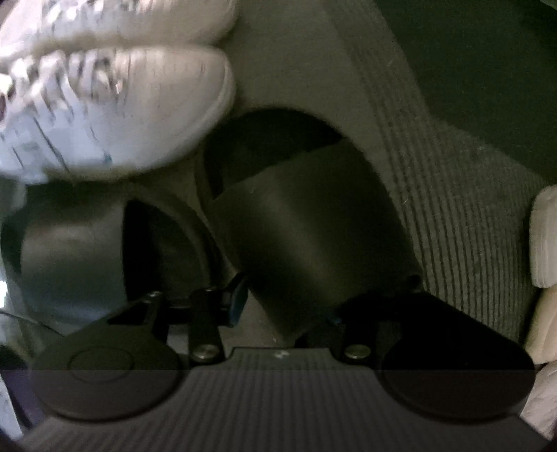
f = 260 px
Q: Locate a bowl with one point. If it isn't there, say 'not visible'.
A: not visible
